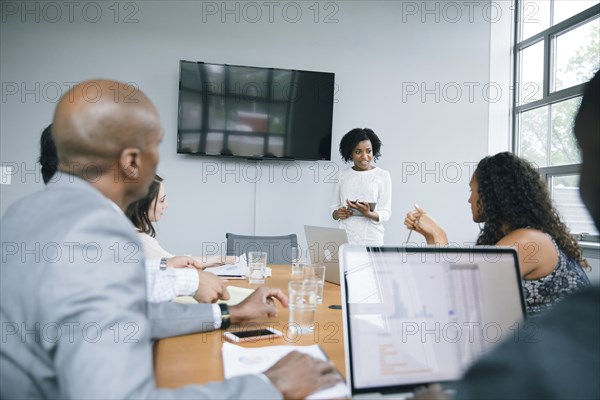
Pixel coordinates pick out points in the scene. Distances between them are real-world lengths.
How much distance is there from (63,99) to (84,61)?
375 centimetres

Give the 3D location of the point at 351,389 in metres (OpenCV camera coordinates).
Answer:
(0.09, 0.34, 0.86)

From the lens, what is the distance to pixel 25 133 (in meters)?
4.16

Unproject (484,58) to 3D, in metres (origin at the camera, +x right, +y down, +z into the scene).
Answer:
(1.96, -1.50, 5.09)

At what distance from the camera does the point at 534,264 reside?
1.68 m

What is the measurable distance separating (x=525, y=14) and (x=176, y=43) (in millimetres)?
3611

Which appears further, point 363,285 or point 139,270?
point 363,285

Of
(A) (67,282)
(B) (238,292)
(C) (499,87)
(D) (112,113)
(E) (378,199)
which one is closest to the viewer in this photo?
(A) (67,282)

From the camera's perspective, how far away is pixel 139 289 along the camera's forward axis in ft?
2.50

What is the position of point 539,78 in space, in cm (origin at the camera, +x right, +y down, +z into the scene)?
(243, -123, 488)

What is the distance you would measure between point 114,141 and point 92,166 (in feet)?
0.22

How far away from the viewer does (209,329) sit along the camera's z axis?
4.36ft

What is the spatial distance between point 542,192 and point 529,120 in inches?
139

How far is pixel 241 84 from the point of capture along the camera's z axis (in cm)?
438

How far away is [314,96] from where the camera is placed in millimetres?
4520

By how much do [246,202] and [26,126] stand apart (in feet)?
6.60

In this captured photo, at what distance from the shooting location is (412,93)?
489 cm

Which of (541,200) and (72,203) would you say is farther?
(541,200)

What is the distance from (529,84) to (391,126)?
5.08 feet

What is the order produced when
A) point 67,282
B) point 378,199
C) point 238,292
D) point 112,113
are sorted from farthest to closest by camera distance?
point 378,199 > point 238,292 > point 112,113 > point 67,282

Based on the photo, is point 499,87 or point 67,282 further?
point 499,87

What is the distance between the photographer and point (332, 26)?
15.5 ft

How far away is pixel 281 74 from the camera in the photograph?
14.6 ft
